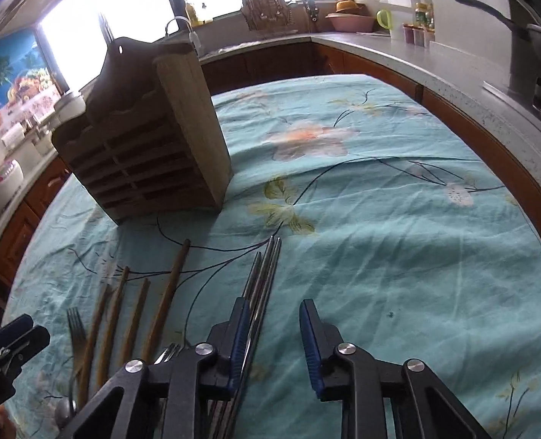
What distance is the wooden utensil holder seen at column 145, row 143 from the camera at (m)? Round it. Around 0.15 m.
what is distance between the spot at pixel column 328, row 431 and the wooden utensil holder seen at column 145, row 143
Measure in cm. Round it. About 21 cm, straight-line.
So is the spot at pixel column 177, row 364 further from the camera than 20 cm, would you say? no
